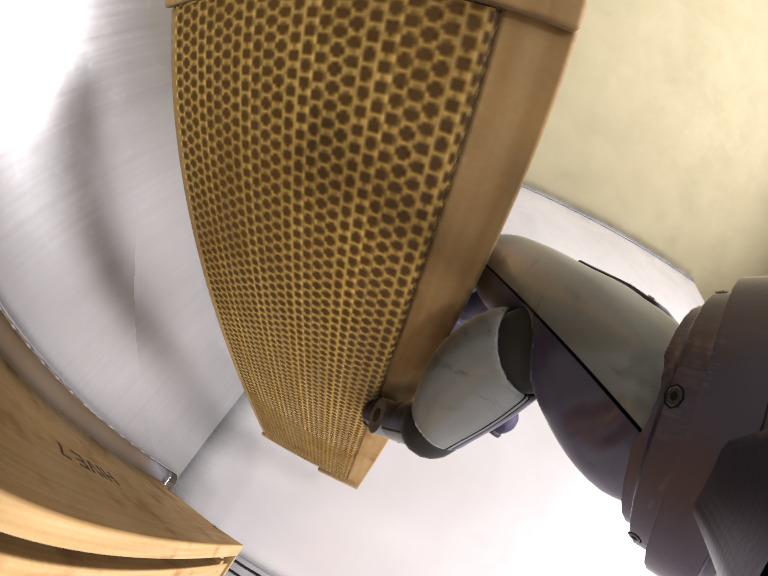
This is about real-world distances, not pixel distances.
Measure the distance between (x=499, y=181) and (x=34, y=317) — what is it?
0.28 meters

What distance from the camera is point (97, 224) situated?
16.3 centimetres

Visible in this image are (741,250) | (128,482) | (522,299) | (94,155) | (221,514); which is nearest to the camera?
(522,299)

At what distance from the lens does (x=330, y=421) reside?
21.6 centimetres

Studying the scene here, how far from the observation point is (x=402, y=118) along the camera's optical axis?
73 mm

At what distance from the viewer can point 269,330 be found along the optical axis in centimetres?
16.5

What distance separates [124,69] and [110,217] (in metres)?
0.11

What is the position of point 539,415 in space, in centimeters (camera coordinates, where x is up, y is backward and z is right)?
(-26.4, -56.8, 32.2)

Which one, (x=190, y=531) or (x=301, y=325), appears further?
(x=190, y=531)

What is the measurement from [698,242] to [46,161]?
7.647ft

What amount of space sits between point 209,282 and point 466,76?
0.534ft

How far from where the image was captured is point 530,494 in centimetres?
44.3

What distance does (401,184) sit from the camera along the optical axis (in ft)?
0.28

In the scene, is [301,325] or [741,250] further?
[741,250]

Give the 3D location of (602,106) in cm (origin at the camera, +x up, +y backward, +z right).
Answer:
(88.5, -111.3, 106.5)

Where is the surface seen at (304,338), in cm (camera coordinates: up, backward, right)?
(-2.5, -15.5, -4.0)

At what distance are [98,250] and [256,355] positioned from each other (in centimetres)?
15.3

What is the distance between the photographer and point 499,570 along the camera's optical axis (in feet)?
1.11

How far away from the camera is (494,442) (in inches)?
20.30

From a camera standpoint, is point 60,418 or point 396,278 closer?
point 396,278

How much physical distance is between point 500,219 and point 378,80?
0.160 ft

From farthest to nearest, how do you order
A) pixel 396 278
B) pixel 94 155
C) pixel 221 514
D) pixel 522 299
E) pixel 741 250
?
pixel 741 250
pixel 221 514
pixel 94 155
pixel 396 278
pixel 522 299

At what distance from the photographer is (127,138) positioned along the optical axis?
0.16 meters
